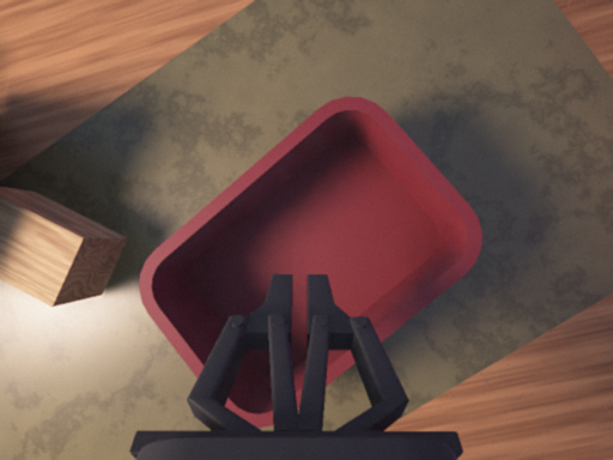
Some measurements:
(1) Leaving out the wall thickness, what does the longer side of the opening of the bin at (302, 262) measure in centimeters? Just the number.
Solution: 15.3
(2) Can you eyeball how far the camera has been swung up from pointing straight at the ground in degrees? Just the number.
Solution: 6
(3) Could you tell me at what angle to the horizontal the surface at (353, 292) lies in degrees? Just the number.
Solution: 0
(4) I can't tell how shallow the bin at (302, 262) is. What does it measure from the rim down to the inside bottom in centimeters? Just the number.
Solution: 5.0
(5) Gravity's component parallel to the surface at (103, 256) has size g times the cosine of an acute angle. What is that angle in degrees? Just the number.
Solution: 0
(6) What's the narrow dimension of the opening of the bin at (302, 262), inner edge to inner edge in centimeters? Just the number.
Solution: 10.0
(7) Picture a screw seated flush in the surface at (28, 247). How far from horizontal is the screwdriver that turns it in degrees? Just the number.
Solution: 90
